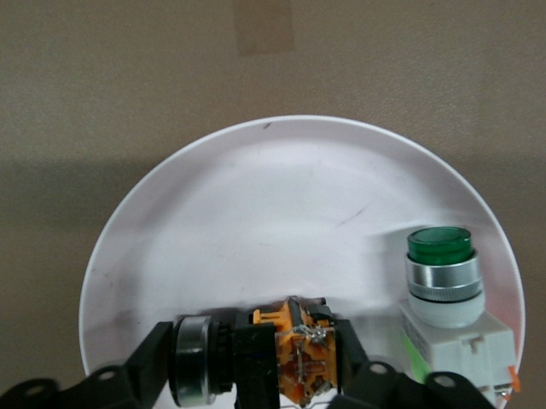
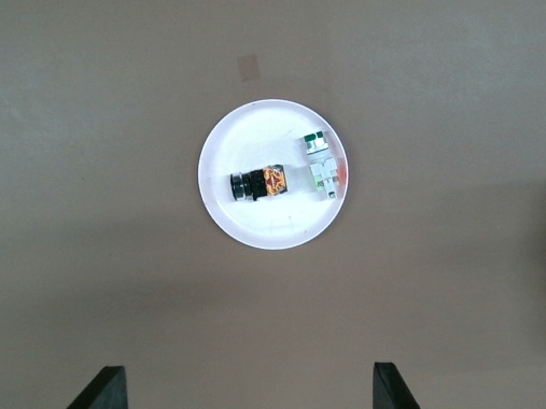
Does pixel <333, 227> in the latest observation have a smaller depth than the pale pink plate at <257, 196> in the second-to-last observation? no
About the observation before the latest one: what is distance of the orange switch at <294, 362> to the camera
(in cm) roughly 12.9 centimetres
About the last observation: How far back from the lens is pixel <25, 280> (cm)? roughly 55.8 centimetres
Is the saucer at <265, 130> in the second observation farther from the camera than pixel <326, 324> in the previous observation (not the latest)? yes
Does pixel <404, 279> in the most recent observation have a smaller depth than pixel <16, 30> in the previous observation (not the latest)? no
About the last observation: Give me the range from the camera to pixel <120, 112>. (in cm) roughly 52.3 centimetres
